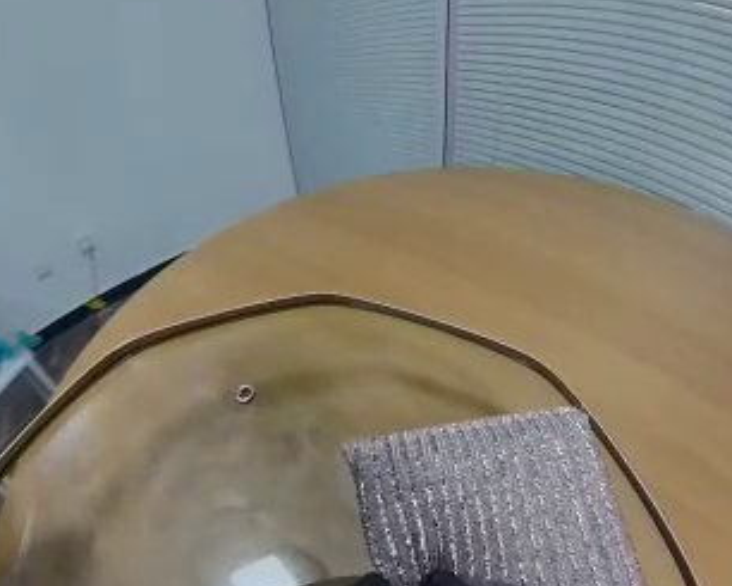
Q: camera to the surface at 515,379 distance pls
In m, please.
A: About 0.221 meters from the camera.
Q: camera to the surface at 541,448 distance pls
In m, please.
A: About 0.105 meters from the camera.
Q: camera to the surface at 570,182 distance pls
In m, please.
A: About 0.576 meters from the camera.
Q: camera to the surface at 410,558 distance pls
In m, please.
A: About 0.087 meters from the camera.
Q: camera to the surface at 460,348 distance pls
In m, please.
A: About 0.251 meters from the camera.
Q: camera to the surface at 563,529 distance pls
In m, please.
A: About 0.088 meters from the camera.
